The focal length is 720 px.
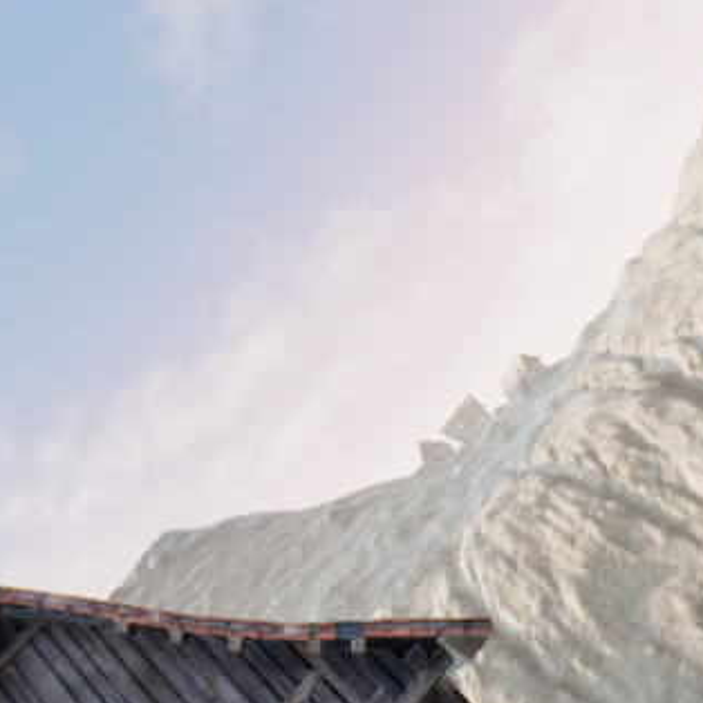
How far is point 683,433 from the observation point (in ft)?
123

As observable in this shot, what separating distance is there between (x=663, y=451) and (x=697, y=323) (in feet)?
29.0

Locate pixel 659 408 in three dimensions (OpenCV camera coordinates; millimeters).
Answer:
(15975, 2949, 40442)

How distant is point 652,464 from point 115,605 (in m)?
37.3

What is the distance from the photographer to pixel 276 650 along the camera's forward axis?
214 inches

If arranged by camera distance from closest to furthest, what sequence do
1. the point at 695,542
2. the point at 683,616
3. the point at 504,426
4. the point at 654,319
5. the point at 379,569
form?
the point at 683,616
the point at 695,542
the point at 654,319
the point at 379,569
the point at 504,426

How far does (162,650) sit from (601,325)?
2681 inches

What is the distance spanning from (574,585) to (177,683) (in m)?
34.4

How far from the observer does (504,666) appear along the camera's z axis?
118ft

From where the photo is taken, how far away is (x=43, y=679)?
524 cm

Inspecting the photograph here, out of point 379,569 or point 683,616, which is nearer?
point 683,616

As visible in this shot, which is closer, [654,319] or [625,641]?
[625,641]

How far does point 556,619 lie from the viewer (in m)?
36.1

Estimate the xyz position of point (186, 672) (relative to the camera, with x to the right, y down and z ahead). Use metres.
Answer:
(-1.27, 2.41, 5.32)

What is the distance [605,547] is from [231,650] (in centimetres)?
3512

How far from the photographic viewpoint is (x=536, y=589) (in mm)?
38904

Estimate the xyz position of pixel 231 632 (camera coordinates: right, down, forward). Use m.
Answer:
(-0.91, 2.05, 5.22)

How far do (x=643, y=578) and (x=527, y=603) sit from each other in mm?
6854

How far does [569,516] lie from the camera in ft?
134

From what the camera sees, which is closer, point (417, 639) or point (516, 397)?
point (417, 639)

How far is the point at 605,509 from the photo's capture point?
39122 millimetres

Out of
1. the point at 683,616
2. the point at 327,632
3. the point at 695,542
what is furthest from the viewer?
the point at 695,542

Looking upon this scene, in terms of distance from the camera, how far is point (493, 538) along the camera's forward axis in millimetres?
45931
